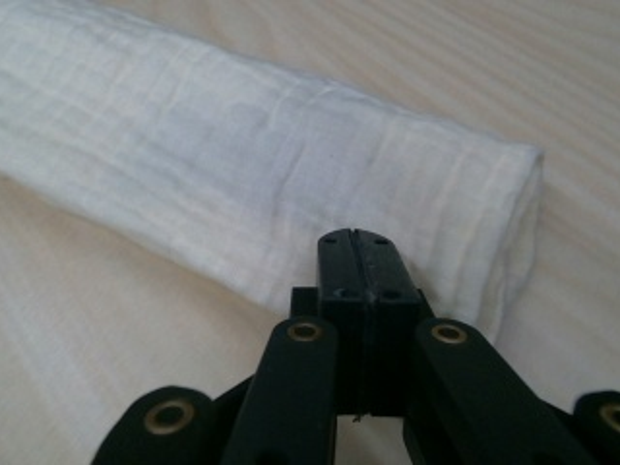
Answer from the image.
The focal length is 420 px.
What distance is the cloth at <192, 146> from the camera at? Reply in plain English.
Maybe 11.4 cm.
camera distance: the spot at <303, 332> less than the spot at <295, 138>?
Yes.
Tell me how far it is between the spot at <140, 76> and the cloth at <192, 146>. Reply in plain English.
Looks like 3.4 cm.
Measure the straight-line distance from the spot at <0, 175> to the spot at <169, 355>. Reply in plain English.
roughly 7.9 cm
